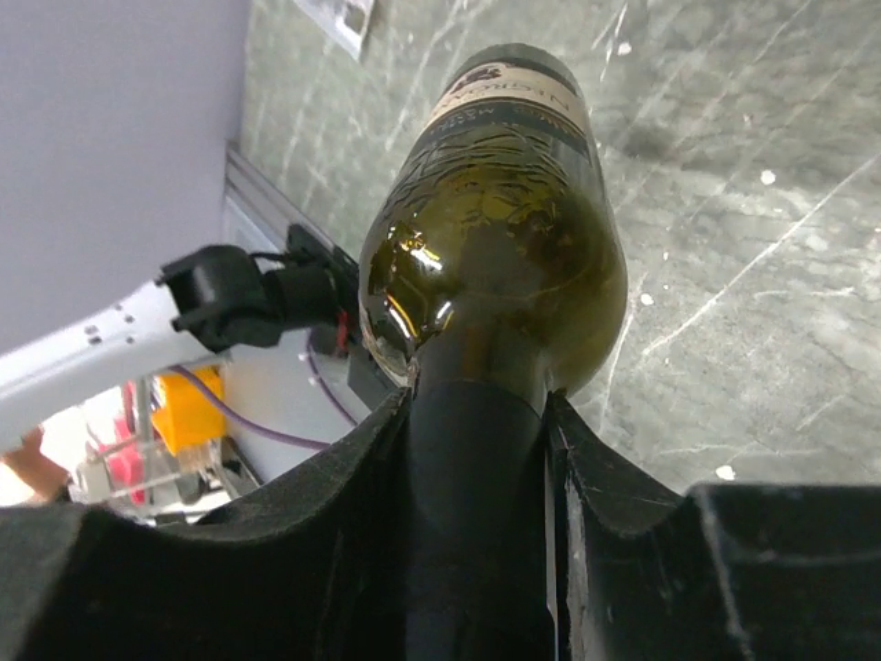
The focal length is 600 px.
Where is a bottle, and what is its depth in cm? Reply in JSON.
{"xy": [493, 260], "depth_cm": 13.7}
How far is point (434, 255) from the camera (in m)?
0.14
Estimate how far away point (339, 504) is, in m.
0.08
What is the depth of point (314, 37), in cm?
56.8
